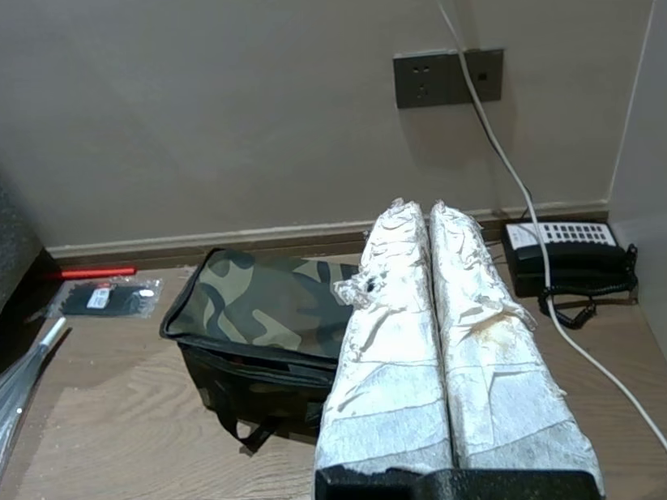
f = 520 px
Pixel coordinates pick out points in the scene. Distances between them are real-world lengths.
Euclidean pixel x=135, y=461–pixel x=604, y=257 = 849 millimeters
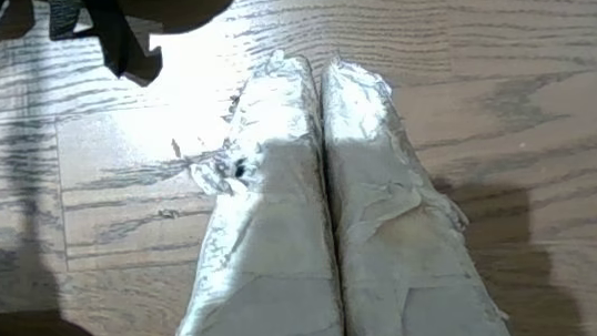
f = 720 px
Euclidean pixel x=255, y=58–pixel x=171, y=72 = 70 millimeters
